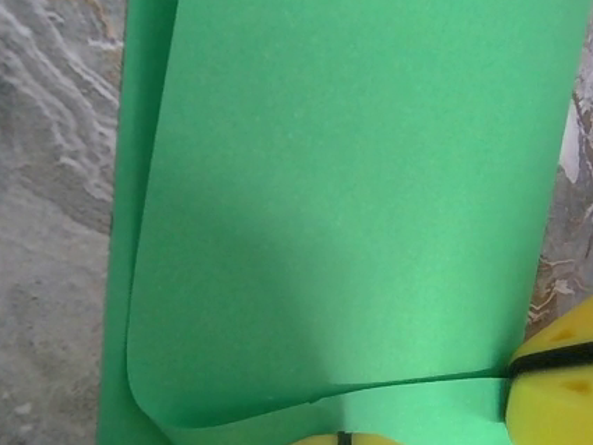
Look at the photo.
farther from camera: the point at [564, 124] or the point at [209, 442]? I'd go with the point at [564, 124].
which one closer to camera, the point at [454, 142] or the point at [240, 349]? Going with the point at [240, 349].
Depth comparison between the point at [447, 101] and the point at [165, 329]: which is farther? The point at [447, 101] is deeper.
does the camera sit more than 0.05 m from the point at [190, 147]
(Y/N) Y
